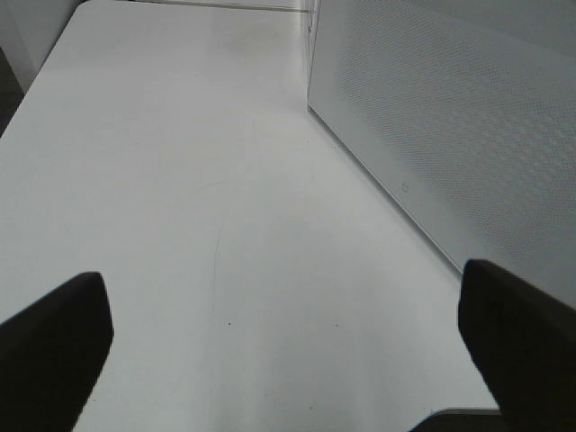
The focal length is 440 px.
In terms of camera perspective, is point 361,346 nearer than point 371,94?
Yes

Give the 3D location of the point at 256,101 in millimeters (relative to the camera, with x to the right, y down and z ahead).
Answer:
(-38, -118, 553)

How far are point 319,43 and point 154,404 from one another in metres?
0.37

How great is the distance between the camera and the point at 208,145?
1.636 feet

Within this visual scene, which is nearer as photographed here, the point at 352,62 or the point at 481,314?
the point at 481,314

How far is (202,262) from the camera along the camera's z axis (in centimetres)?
40.3

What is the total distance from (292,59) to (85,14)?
312 mm

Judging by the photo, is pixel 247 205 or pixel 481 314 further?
pixel 247 205

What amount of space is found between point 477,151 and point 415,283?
134 millimetres

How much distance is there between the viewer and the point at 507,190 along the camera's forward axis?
12.68 inches

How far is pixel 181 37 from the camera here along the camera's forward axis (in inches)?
24.88

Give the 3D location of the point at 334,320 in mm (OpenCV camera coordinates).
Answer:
(41, 105, 375)

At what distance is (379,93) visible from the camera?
0.41 metres

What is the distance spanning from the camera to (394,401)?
0.34 metres

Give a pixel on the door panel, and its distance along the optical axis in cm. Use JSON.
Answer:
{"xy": [450, 117], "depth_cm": 34.6}

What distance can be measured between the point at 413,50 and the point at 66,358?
0.33m

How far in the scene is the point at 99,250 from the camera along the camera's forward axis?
1.328 feet

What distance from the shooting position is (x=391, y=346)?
365 millimetres
